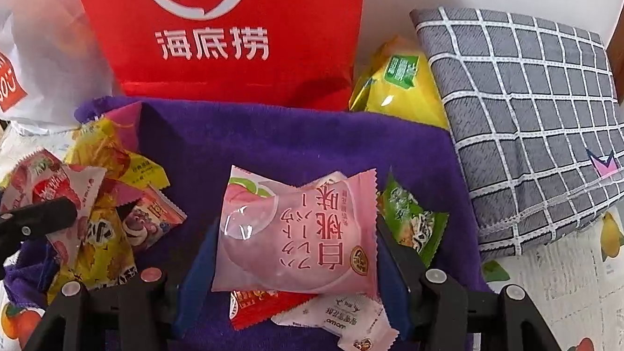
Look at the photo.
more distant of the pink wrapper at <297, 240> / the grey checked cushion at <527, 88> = grey checked cushion
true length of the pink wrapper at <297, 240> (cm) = 5.9
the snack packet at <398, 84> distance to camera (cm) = 23.2
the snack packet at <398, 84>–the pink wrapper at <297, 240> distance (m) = 0.180
